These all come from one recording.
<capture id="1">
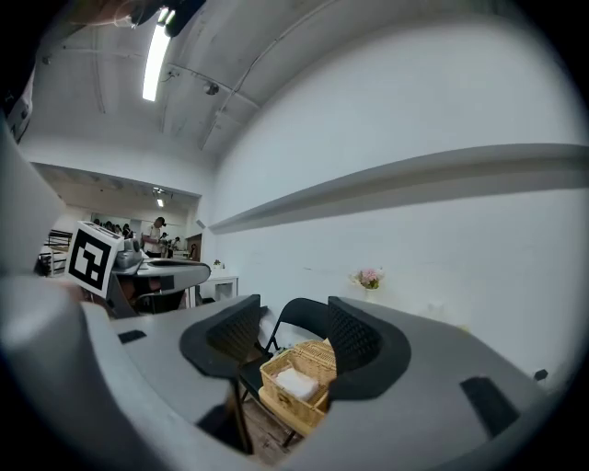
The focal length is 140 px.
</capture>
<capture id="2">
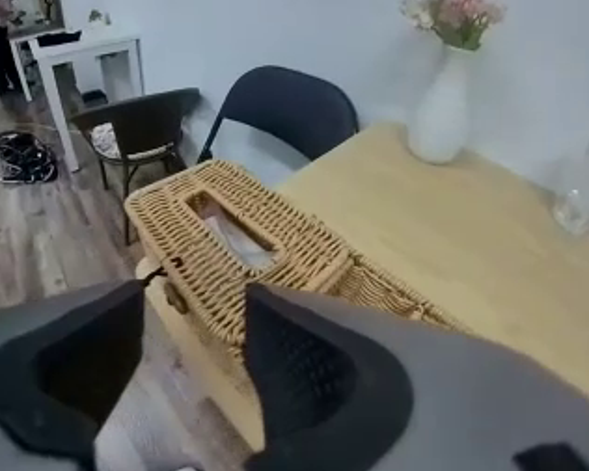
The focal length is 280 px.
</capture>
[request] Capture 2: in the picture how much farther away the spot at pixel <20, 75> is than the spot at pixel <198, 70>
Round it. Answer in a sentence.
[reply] It's 74 cm deeper.
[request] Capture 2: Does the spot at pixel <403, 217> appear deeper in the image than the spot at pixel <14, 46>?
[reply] no
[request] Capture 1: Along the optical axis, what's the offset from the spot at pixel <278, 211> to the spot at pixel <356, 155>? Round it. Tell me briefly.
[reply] Just about -68 cm.
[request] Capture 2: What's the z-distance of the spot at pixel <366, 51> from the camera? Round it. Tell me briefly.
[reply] Somewhere near 62 cm.
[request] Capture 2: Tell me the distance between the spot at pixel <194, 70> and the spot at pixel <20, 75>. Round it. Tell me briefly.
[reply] Around 286 cm, point to point.
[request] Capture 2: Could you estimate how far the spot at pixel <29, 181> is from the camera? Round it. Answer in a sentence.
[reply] It's 128 cm away.
